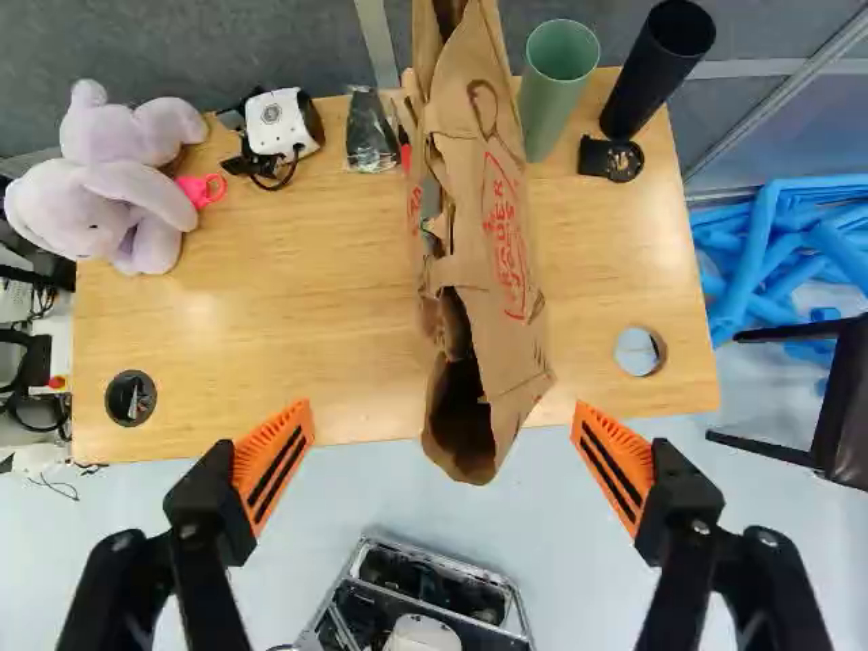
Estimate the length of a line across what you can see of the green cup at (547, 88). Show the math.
Physical size ≈ 7.8 cm
Endpoints: (522, 76), (576, 103)
Apparent size = √((576 − 522)² + (103 − 76)²) = 60 px
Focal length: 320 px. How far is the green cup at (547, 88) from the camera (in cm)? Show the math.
Depth = focal length × physical size ÷ apparent size = 320 × 7.8 ÷ 60 = 41.6 cm
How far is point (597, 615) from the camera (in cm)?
109.5
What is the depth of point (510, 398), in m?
0.230
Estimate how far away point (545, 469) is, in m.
1.165
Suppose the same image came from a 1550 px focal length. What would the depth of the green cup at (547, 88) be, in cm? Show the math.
Depth = focal length × physical size ÷ apparent size = 1550 × 7.8 ÷ 60 = 201.5 cm
